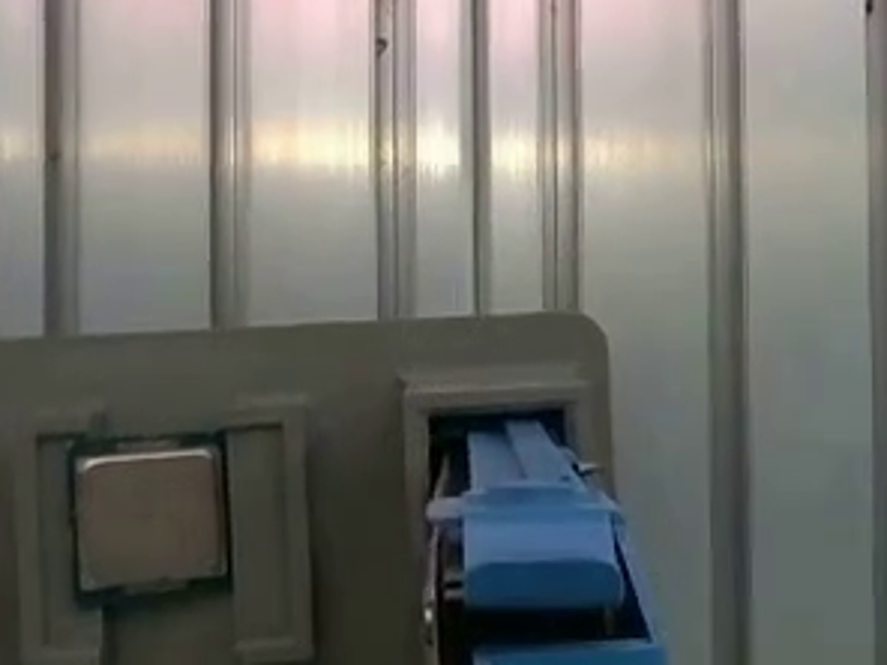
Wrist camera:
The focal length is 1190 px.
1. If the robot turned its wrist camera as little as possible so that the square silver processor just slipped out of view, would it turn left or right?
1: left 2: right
2: right
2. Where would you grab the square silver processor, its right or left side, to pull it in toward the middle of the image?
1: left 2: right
2: right
